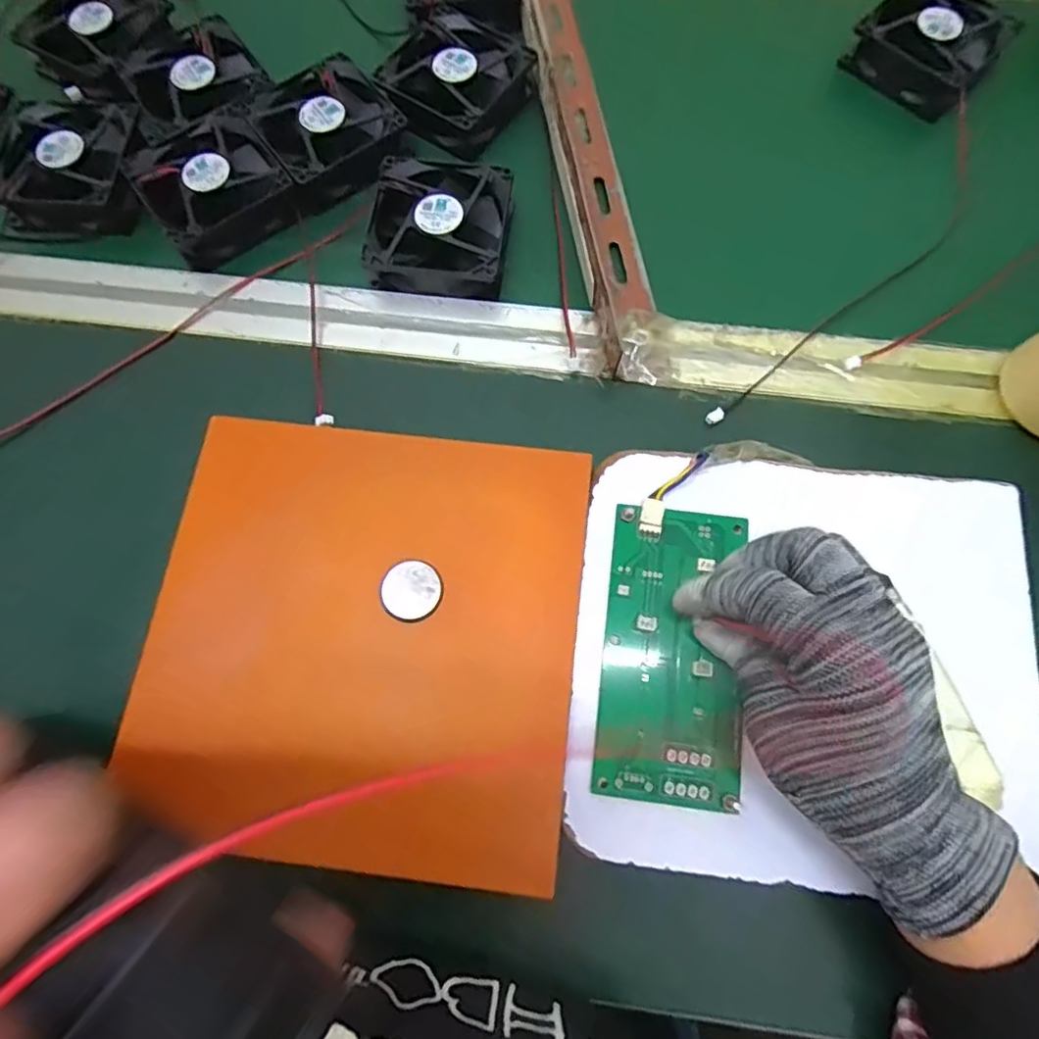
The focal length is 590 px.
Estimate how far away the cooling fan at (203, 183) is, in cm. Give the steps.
Edge pixels: (180, 132), (250, 250)
Real size ≈ 8.5 cm
Size in pixels = √((250 - 180)² + (250 - 132)²) = 137 px
Distance = focal length · real size / size in pixels = 590 · 8.5 / 137 = 36.6 cm
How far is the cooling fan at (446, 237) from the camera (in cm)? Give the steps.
Edge pixels: (367, 229), (510, 229)
Real size ≈ 8.6 cm
Size in pixels = 510 - 367 = 143 px
Distance = focal length · real size / size in pixels = 590 · 8.6 / 143 = 35.5 cm
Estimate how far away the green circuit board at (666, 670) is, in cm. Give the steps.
Edge pixels: (690, 511), (664, 804)
Real size ≈ 13.8 cm
Size in pixels = √((690 - 664)² + (804 - 511)²) = 294 px
Distance = focal length · real size / size in pixels = 590 · 13.8 / 294 = 27.7 cm
